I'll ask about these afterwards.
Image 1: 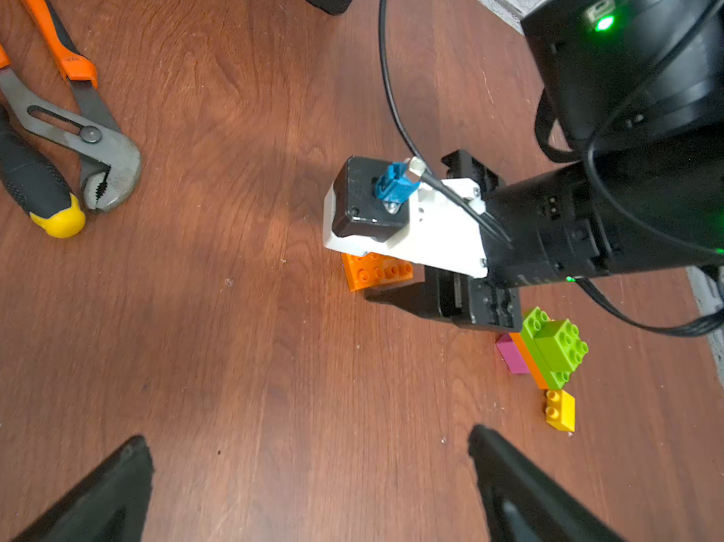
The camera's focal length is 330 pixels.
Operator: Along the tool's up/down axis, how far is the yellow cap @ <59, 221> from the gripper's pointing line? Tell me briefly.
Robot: Around 0.8 inches up, I think.
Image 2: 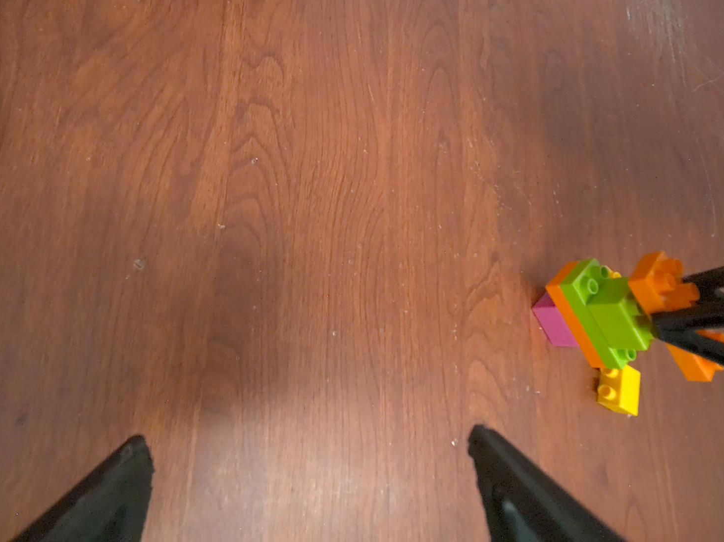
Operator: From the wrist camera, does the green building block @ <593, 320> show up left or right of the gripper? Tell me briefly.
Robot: Right, judging by the image.
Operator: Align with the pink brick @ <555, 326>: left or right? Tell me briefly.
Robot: Right, I think.
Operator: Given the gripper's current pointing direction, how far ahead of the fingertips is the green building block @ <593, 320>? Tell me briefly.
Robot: Roughly 4.7 inches ahead of the tips.
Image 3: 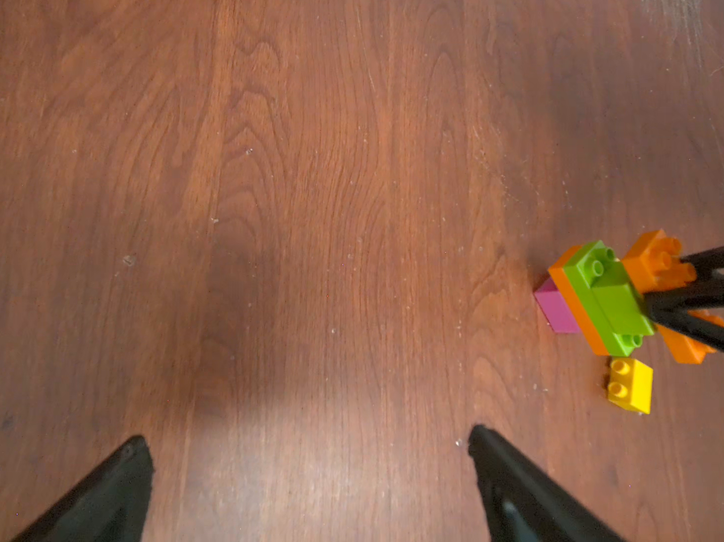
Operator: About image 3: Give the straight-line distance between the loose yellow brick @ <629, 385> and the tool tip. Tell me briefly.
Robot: About 10.7 inches straight-line.
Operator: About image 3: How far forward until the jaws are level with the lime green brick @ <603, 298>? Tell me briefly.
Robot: I'd say 4.6 inches.
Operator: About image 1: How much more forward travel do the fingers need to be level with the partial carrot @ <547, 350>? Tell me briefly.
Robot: It's 7.1 inches.
